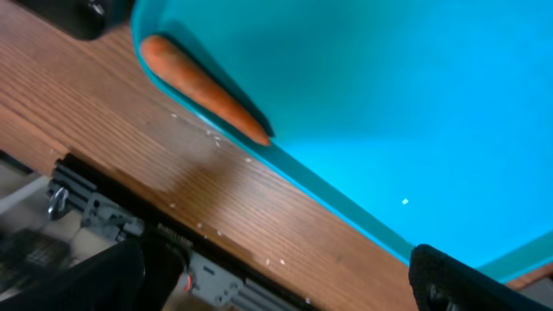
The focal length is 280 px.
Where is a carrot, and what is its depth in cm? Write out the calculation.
Pixel: (171, 65)
Endpoints: (143, 41), (267, 145)
Size in the image = sqrt((267 - 143)^2 + (145 - 41)^2) = 162 px
True size: about 12.7 cm
Distance from the camera = focal length * true size / size in the image = 280 * 12.7 / 162 = 22.0 cm
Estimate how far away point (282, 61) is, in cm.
22.3
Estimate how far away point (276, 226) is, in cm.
31.5
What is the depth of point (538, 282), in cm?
28.4
